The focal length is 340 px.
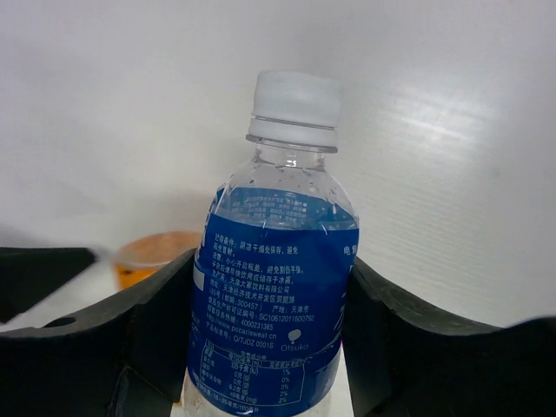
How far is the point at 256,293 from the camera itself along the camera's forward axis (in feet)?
0.329

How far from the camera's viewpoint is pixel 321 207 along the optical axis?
4.26 inches

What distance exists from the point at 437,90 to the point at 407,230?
3.52 inches

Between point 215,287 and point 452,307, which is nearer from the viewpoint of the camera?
point 215,287

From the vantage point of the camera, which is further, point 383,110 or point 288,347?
point 383,110

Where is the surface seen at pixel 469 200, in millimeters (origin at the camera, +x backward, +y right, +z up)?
(-213, 119, 7)

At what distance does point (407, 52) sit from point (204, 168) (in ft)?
0.510

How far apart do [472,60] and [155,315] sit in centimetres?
22.5

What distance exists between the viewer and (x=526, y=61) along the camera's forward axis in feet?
0.655

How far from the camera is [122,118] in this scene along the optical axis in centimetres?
26.0

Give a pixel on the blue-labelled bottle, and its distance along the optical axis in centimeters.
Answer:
(278,287), 10.0 centimeters

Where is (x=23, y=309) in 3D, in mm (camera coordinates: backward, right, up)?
(-236, -179, -69)

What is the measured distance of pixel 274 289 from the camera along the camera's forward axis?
3.93 inches

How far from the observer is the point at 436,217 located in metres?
0.218

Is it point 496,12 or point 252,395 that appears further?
point 496,12

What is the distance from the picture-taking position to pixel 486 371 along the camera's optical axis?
0.031 metres

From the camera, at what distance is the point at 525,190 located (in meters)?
0.206
